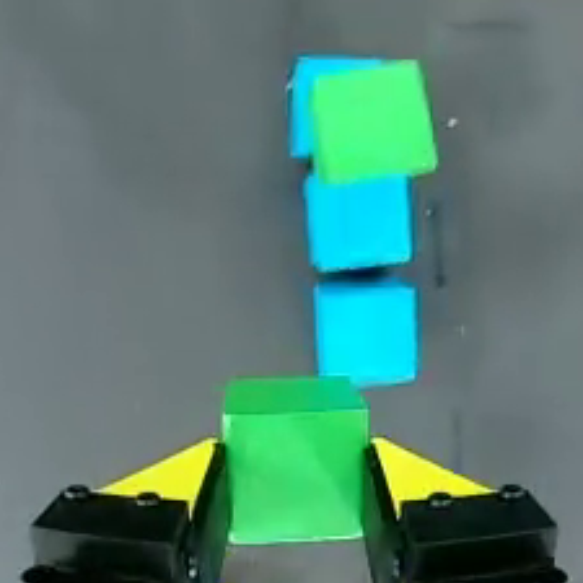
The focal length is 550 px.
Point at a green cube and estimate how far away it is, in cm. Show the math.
Location: (369, 112)
Edges: (313, 128), (429, 115)
Span in pixels = √((429 − 313)² + (128 − 115)²) = 117 px
True span ≈ 3.2 cm
Depth = focal length × true span / span in pixels = 550 × 3.2 / 117 = 15.0 cm
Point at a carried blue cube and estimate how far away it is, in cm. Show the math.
Location: (364, 317)
Edges: (366, 283), (366, 384)
Span in pixels = 384 − 283 = 101 px
True span ≈ 3.3 cm
Depth = focal length × true span / span in pixels = 550 × 3.3 / 101 = 18.0 cm
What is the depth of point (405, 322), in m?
0.175
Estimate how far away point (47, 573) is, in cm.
6.4
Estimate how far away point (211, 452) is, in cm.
9.8
